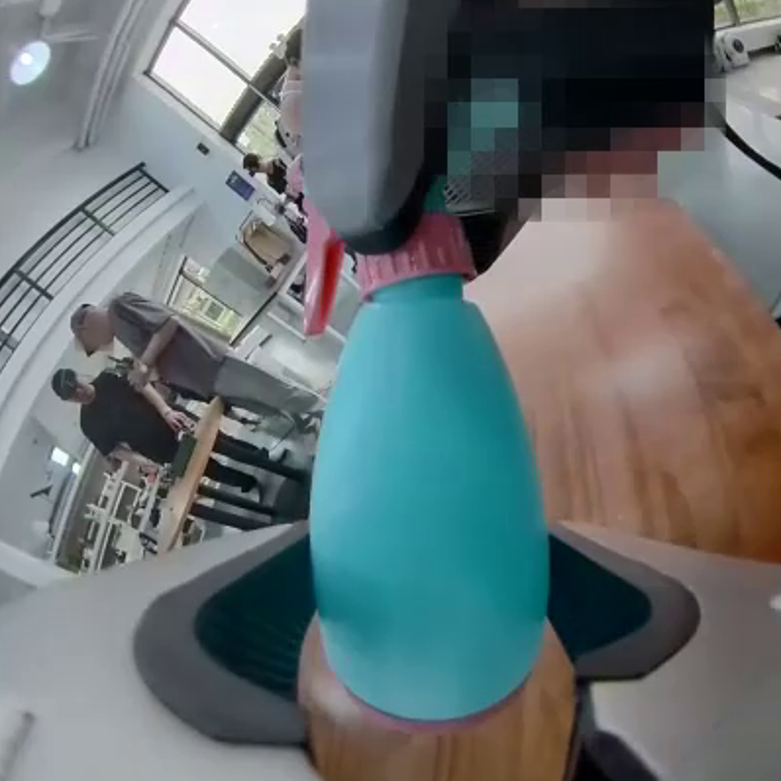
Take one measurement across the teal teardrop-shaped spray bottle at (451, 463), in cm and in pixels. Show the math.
Real size ≈ 6.7 cm
Edges: (315, 479), (533, 455)
Apparent size = √((533 - 315)² + (479 - 455)²) = 219 px
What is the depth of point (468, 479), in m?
0.074
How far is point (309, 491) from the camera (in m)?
1.741
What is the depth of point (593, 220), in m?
0.353
